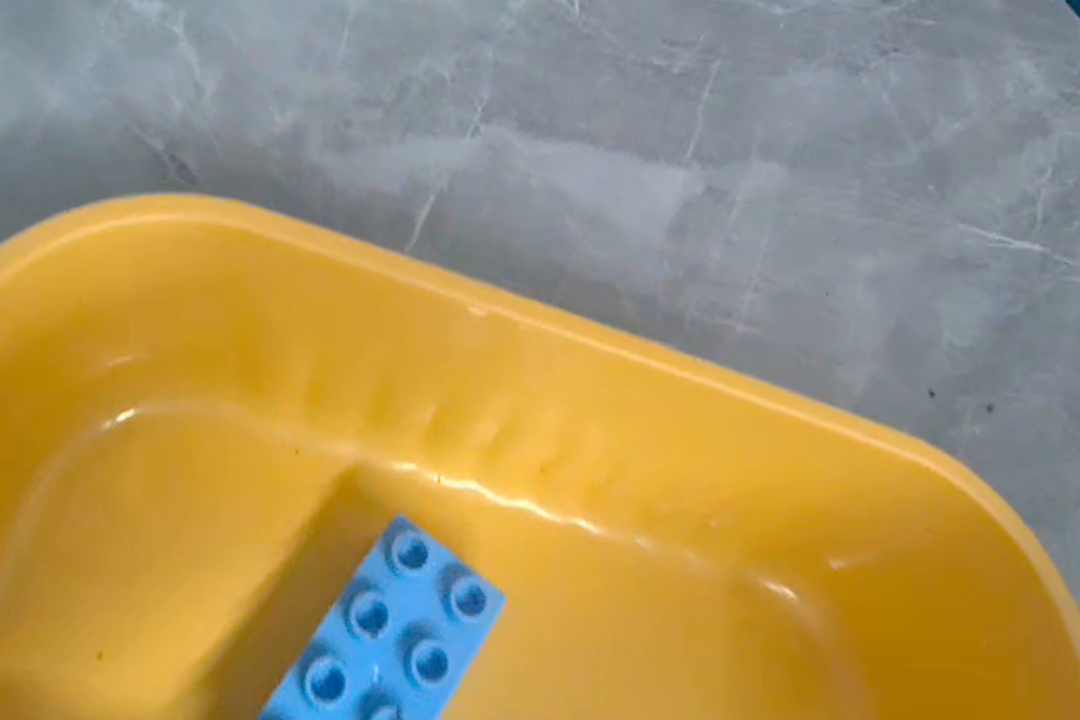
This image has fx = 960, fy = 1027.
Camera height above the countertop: 229 millimeters
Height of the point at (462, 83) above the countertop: 0 millimeters
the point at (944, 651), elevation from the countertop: 38 millimeters
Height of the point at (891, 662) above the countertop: 21 millimeters
